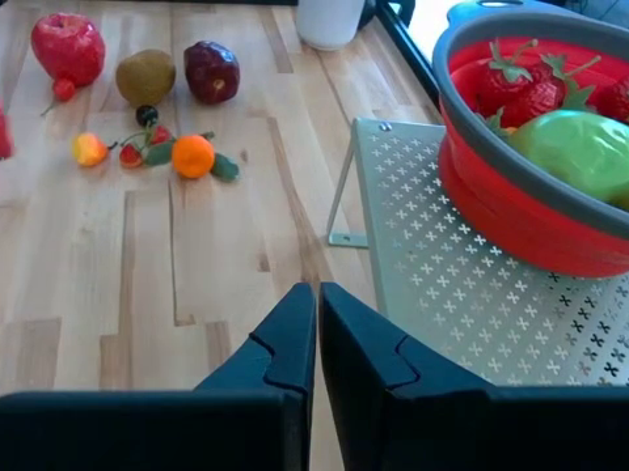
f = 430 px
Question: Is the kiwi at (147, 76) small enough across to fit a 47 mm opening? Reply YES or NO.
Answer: NO.

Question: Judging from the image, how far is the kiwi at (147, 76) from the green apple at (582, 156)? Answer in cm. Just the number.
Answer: 43

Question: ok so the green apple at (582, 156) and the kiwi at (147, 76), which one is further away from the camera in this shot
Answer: kiwi

